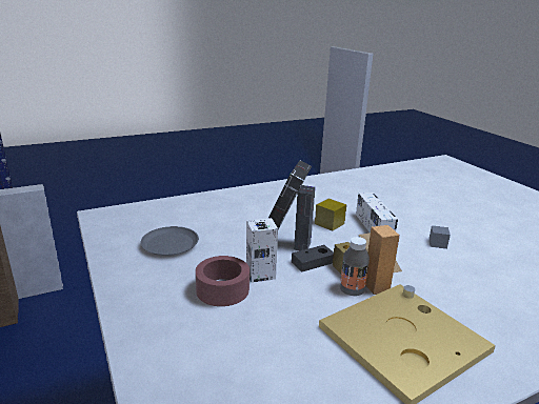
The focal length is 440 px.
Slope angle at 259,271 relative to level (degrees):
90
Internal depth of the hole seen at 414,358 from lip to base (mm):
9
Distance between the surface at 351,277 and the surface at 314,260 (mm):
113
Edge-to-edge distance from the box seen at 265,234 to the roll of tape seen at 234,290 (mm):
9
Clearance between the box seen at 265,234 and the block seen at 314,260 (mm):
53
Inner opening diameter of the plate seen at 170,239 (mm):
128
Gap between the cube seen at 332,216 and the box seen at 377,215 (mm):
48
